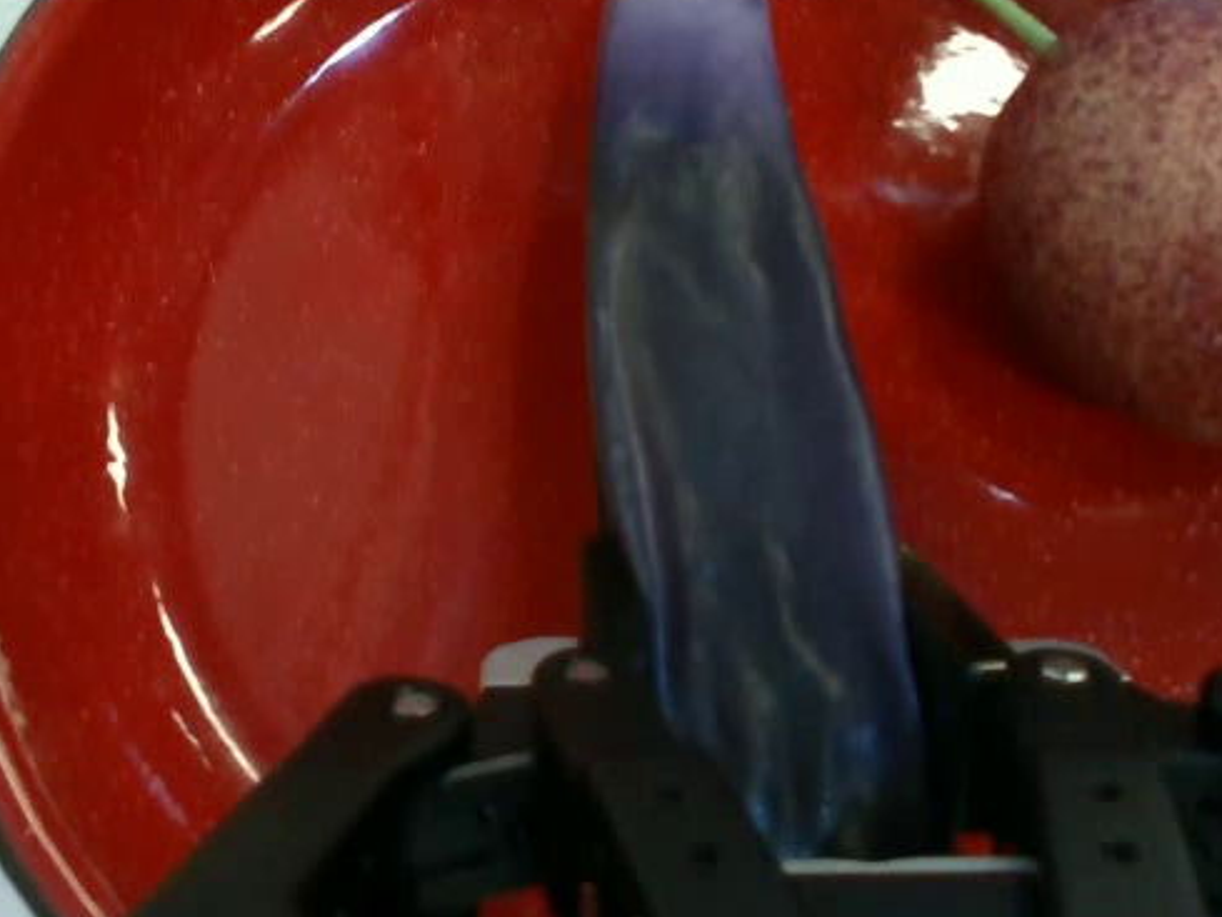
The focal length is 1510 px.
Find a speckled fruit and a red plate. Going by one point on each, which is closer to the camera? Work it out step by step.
Speckled fruit: pixel (1153, 238), depth ≈ 19.8 cm
Red plate: pixel (178, 515), depth ≈ 24.9 cm
Comparison: 19.8 < 24.9
Closer to the camera: speckled fruit
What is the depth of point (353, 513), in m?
0.249
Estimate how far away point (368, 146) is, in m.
0.269
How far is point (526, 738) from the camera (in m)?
0.136
